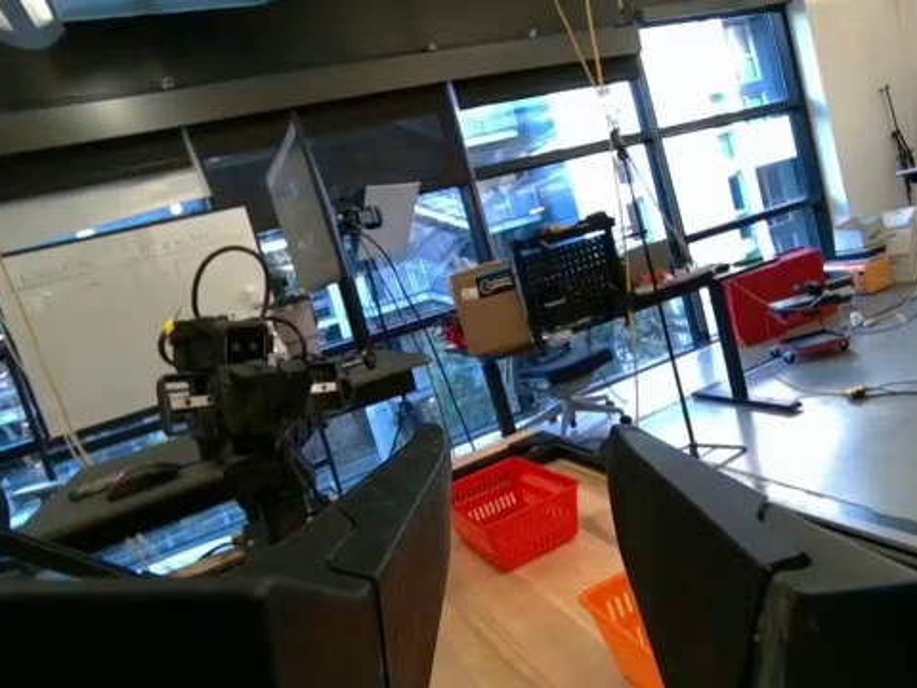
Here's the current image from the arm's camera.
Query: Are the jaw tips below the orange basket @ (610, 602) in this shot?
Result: No.
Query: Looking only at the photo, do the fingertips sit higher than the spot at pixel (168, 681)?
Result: Yes.
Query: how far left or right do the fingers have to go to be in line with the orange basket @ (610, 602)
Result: Right 7.8 centimetres.
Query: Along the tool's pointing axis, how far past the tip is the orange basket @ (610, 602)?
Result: 23.8 centimetres.
